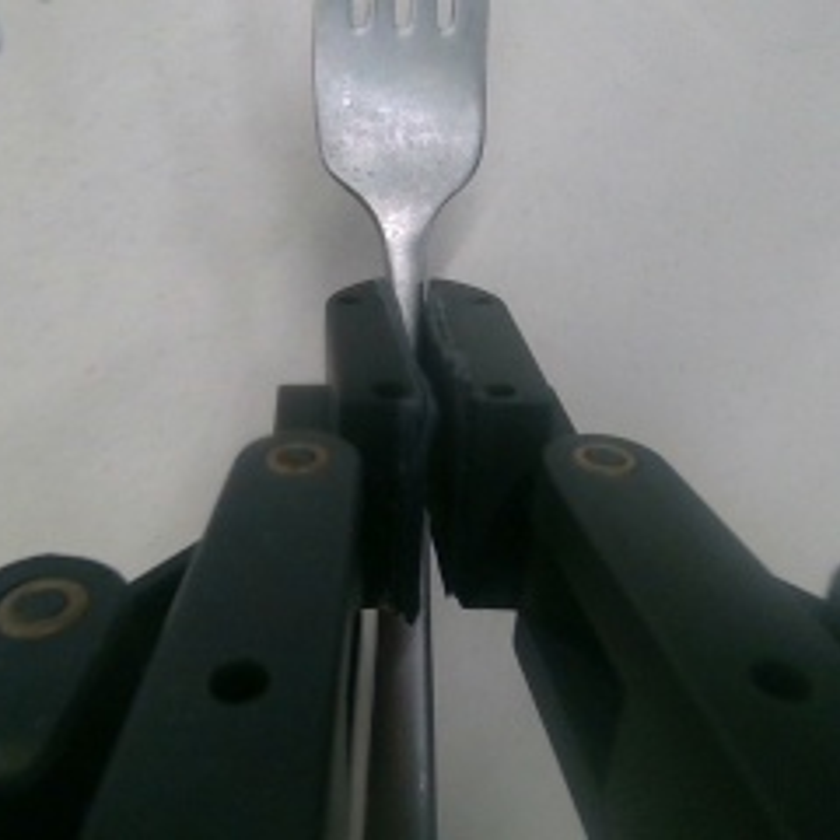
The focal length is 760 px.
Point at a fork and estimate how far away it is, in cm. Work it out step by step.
Pixel: (400, 68)
Edge pixels: (330, 169), (474, 169)
Span in the image = 474 - 330 = 144 px
Physical span ~ 2.2 cm
Distance from the camera = focal length * physical span / span in the image = 760 * 2.2 / 144 = 11.6 cm
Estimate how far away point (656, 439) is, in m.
0.138
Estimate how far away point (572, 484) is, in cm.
7.7
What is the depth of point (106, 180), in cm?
12.3
